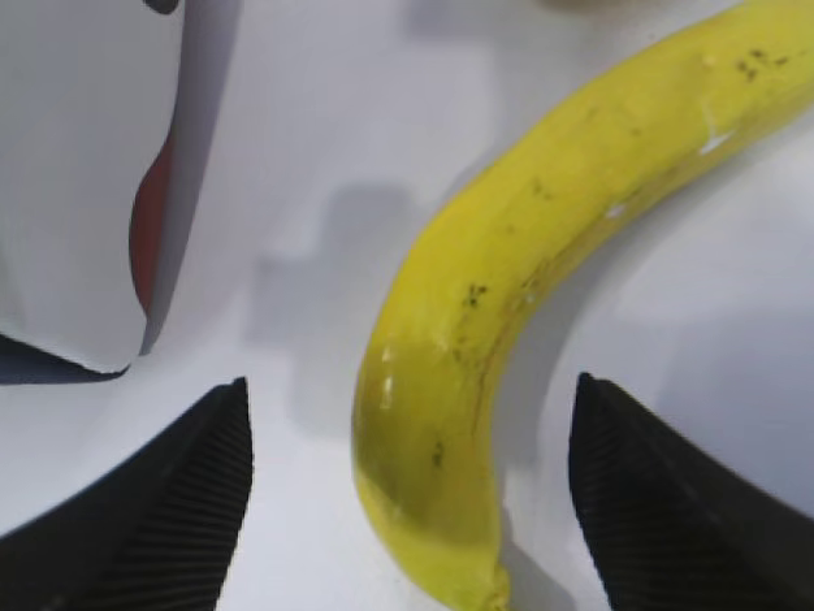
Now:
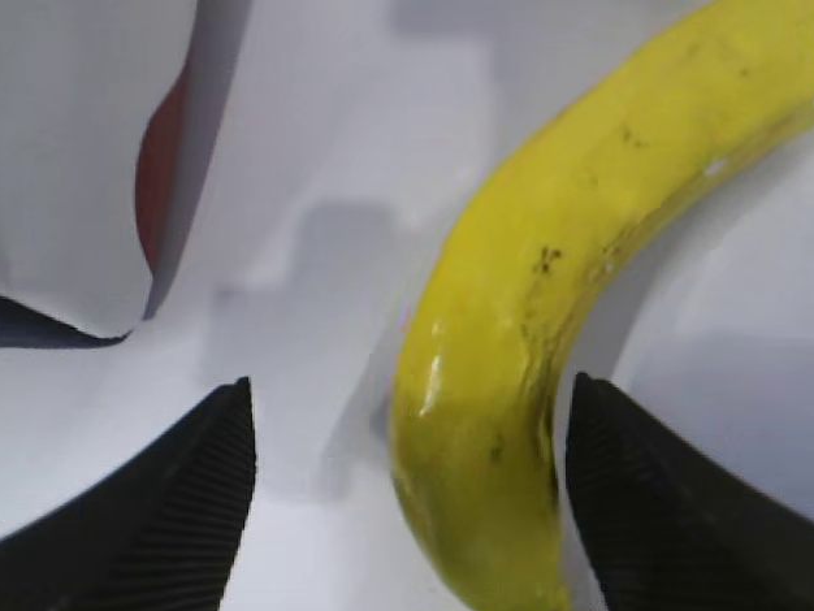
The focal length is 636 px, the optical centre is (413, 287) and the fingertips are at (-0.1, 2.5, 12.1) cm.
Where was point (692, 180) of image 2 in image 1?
[595, 222]
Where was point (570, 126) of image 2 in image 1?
[491, 182]
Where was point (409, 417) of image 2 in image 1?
[365, 430]
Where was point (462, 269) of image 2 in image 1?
[405, 304]
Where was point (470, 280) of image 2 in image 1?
[411, 314]
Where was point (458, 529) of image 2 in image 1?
[409, 523]
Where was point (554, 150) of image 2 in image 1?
[478, 202]
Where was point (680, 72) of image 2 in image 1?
[581, 133]
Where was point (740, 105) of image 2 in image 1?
[632, 159]
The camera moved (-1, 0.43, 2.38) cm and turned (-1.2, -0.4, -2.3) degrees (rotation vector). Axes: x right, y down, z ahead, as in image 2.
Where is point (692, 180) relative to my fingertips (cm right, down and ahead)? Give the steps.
Same point in image 1: (595, 222)
Lens distortion: small
Without the rotation = (595, 222) rotated by (1.2, 0.4, 2.3) degrees = (603, 216)
Parallax in x = 603 - 692 = -89 px
Pixels from centre = 603 - 413 = 190 px
Depth = (focal length × move right - pixels from centre × move ahead) / parallax = (636 × (-1) - 190 × 2.38) / (-89) = (-636 - 452.2) / (-89) = -1088.2 / (-89) = 12.2 cm
Right of the camera = (x - centre x) × depth / focal length = (692 - 413) × 12.2 / 636 = 5.4 cm
Down from the camera = (y - centre y) × depth / focal length = (180 - 287) × 12.2 / 636 = -2.1 cm
From the fingertips = (right, down, depth) - fingertips = (5.4, -2.1, 12.2) - (-0.1, 2.5, 12.1) = (5.5, -4.6, 0.1) cm
Between the fingers? no
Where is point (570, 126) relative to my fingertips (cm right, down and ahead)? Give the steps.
Same point in image 1: (491, 182)
Lens distortion: small
Without the rotation = (491, 182) rotated by (1.2, 0.4, 2.3) degrees = (500, 171)
Parallax in x = 500 - 570 = -70 px
Pixels from centre = 500 - 413 = 87 px
Depth = (focal length × move right - pixels from centre × move ahead) / parallax = (636 × (-1) - 87 × 2.38) / (-70) = (-636 - 207.06) / (-70) = -843.06 / (-70) = 12.0 cm
Right of the camera = (x - centre x) × depth / focal length = (570 - 413) × 12.0 / 636 = 3.0 cm
Down from the camera = (y - centre y) × depth / focal length = (126 - 287) × 12.0 / 636 = -3.0 cm
From the fingertips = (right, down, depth) - fingertips = (3.0, -3.0, 12.0) - (-0.1, 2.5, 12.1) = (3.1, -5.5, -0.1) cm
Between the fingers? no
